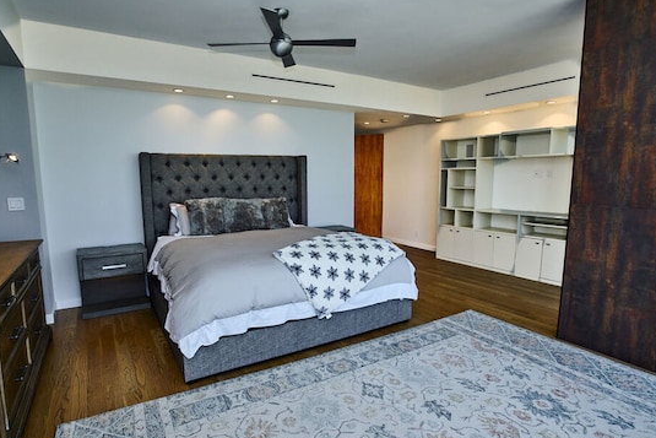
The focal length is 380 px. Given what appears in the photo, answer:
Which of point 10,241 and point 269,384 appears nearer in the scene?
point 269,384

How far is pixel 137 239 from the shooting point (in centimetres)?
394

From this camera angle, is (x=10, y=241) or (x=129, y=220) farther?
(x=129, y=220)

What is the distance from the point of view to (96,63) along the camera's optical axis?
3.25 meters

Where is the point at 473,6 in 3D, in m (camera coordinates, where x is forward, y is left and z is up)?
(2.89, -1.10, 1.60)

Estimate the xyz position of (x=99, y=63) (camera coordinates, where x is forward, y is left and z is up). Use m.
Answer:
(3.27, 1.99, 1.35)

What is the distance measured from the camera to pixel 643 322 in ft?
8.25

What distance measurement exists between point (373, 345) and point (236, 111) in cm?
305

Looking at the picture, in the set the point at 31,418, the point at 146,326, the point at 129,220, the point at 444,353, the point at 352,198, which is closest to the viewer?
the point at 31,418

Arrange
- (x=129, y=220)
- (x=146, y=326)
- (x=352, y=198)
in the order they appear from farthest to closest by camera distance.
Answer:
1. (x=352, y=198)
2. (x=129, y=220)
3. (x=146, y=326)

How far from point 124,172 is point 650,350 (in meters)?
4.60

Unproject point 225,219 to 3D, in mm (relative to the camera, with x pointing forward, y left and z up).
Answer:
(3939, 1087, -3)

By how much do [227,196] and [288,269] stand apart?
2031 millimetres

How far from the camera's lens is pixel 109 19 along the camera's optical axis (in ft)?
9.87

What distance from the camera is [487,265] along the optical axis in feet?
17.1

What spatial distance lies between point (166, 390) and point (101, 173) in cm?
245

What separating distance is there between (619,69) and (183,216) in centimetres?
378

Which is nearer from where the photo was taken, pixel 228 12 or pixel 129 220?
pixel 228 12

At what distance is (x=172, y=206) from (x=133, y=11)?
1788 mm

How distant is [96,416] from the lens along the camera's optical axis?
6.51 ft

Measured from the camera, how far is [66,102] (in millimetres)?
3519

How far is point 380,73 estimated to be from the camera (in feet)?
15.2

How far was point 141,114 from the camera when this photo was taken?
12.7 ft
